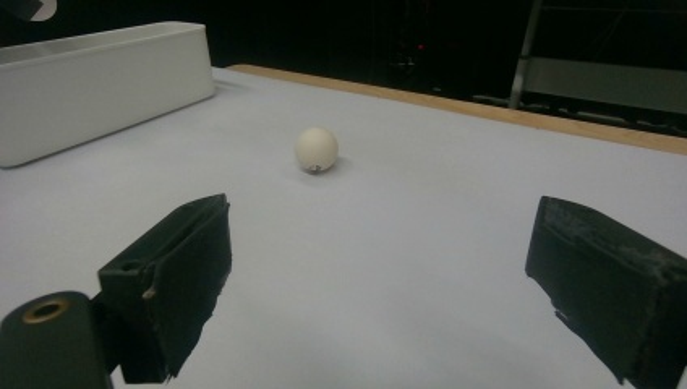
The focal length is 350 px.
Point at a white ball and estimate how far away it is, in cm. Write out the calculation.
Position in the image: (316, 145)
Edge pixels: (316, 128), (316, 172)
Size in pixels = 172 − 128 = 44 px
True size ≈ 3.8 cm
Depth = focal length × true size / size in pixels = 350 × 3.8 / 44 = 30.2 cm
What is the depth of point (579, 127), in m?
0.422
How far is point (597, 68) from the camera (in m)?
1.382
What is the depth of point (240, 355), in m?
0.179
